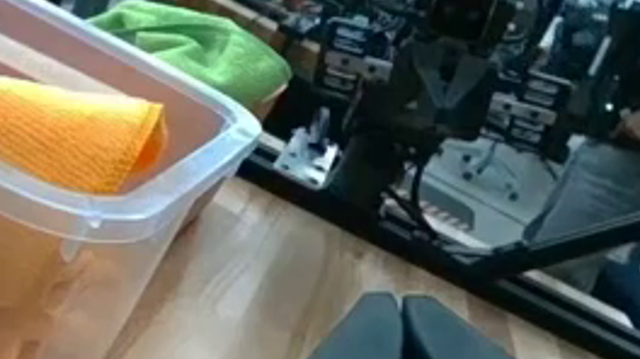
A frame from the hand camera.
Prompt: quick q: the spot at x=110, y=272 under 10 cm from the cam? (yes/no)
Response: No.

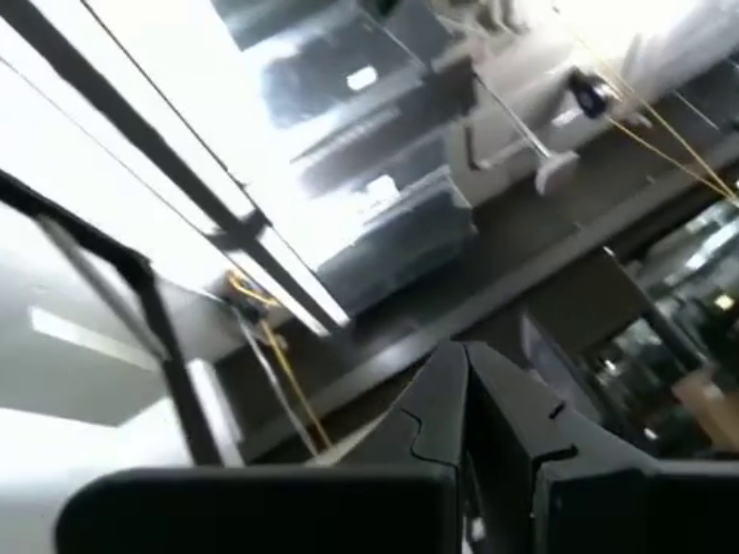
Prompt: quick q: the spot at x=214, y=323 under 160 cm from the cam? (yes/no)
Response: No.

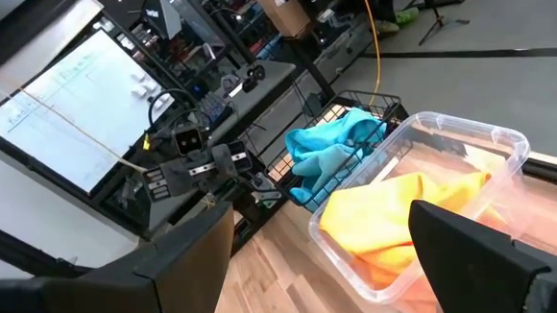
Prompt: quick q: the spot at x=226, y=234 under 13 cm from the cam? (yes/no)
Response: Yes.

